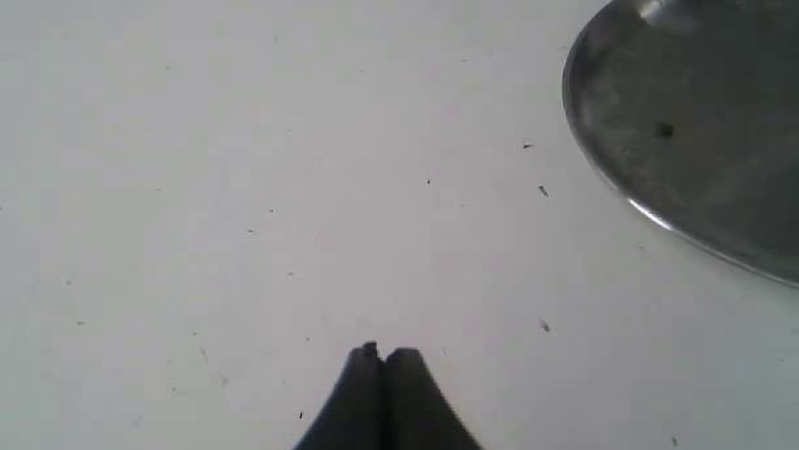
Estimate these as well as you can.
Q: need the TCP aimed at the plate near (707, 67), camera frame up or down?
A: Up.
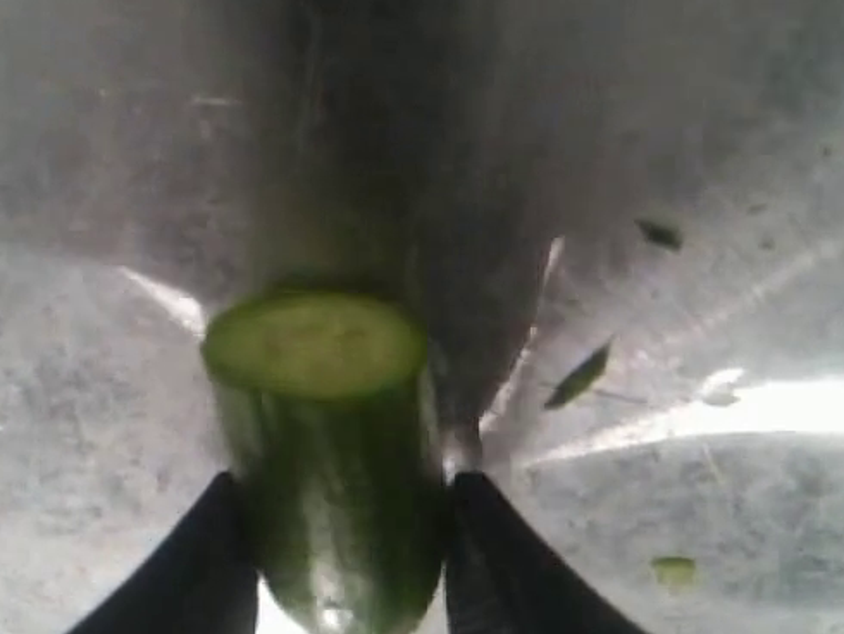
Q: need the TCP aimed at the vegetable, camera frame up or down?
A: Up.
